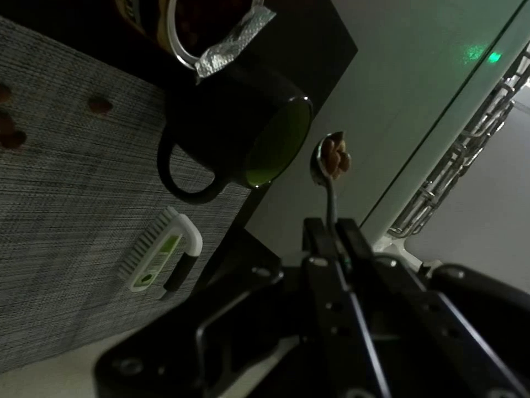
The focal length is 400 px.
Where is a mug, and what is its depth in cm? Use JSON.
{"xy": [240, 116], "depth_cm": 29.7}
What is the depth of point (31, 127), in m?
0.274
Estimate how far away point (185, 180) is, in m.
0.454
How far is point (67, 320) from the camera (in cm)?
43.8
